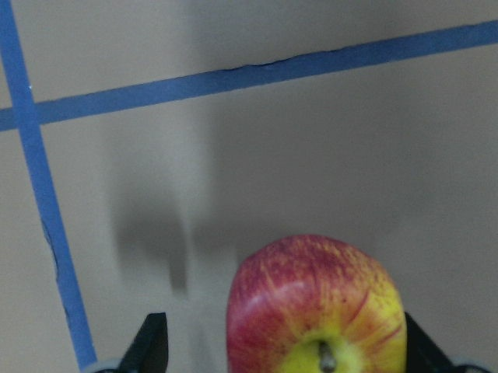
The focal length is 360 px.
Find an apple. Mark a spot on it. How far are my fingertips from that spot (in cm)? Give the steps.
Where the fingertips would meet: at (278, 317), depth ≈ 16.0 cm
Apple: at (315, 307), depth ≈ 12.3 cm
Ahead = object depth - fingertip depth = 12.3 - 16.0 = -3.7 cm
Right of the fingertips ≈ 1.0 cm
Down from the fingertips ≈ -1.7 cm
Straight-line distance = √(ahead² + right² + down²) = √((-3.7)² + 1.0² + (-1.7)²) = 4.2 cm
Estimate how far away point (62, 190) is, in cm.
17.0
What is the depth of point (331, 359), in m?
0.13
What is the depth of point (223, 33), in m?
0.16
